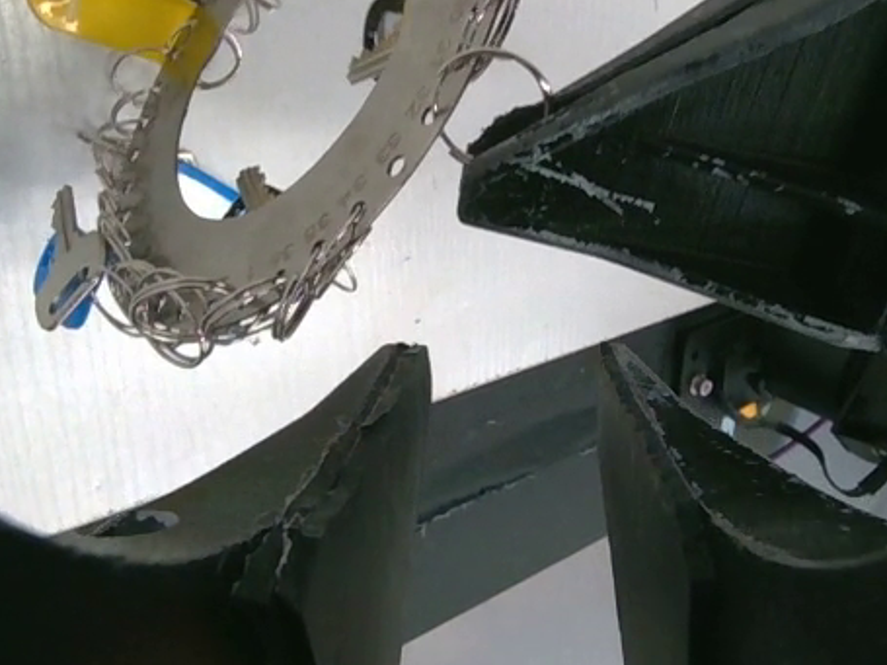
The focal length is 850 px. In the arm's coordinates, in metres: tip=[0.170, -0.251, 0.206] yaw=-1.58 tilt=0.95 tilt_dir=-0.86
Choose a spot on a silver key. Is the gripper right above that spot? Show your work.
Silver key: at (78, 248)
Where the gripper would land: (109, 195)
Offset right in the picture ≈ -0.026 m
Offset up in the picture ≈ -0.001 m
Picture right, in the arm's axes = (cos(yaw), sin(yaw)) = (cos(-1.58), sin(-1.58)) = (-0.009, -1.000)
Picture up, in the arm's axes = (-sin(yaw), cos(yaw)) = (1.000, -0.009)
Move = offset right * picture right + offset up * picture up = -0.026 * (-0.009, -1.000) + (-0.001) * (1.000, -0.009) = (-0.001, 0.026) m
Target = tip + move = (0.170, -0.251) + (-0.001, 0.026) = (0.169, -0.225) m
Length of the move = sqrt((-0.001)^2 + 0.026^2) = 0.026 m
Lined up (within 0.02 m)? 0.026 >= 0.02, so no
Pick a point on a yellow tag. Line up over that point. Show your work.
Yellow tag: at (96, 4)
Where the gripper would land: (109, 195)
Offset right in the picture ≈ 0.002 m
Offset up in the picture ≈ 0.058 m
Picture right, in the arm's axes = (cos(yaw), sin(yaw)) = (cos(-1.58), sin(-1.58)) = (-0.009, -1.000)
Picture up, in the arm's axes = (-sin(yaw), cos(yaw)) = (1.000, -0.009)
Move = offset right * picture right + offset up * picture up = 0.002 * (-0.009, -1.000) + 0.058 * (1.000, -0.009) = (0.058, -0.003) m
Target = tip + move = (0.170, -0.251) + (0.058, -0.003) = (0.228, -0.254) m
Length of the move = sqrt(0.058^2 + (-0.003)^2) = 0.058 m
Lined up before the move (within 0.02 m)? 0.058 >= 0.02, so no
